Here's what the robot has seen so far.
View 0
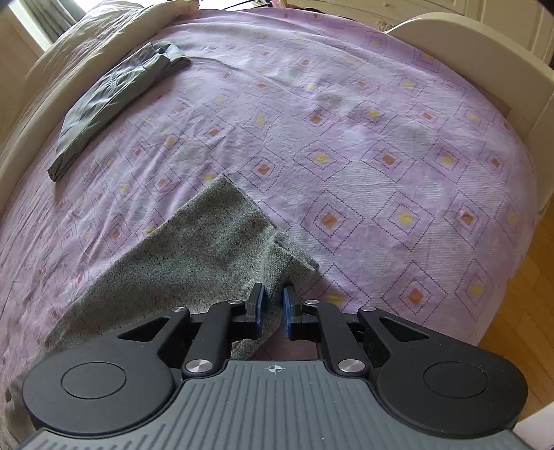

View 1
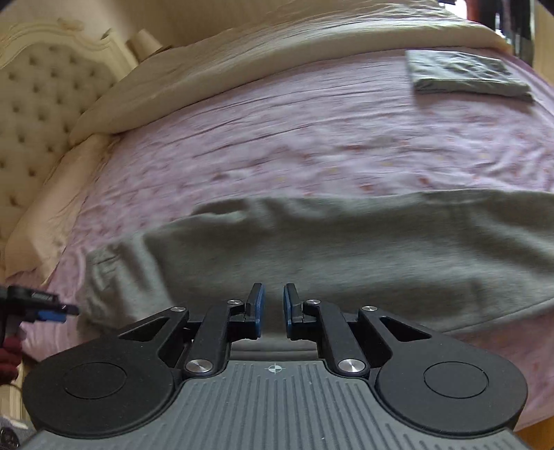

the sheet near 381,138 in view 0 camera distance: 8.4 in
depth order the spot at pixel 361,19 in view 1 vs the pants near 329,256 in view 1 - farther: the spot at pixel 361,19 in view 1
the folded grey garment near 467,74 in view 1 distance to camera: 14.2 in
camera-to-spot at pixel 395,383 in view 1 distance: 1.9 in
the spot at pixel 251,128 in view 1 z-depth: 20.4 in
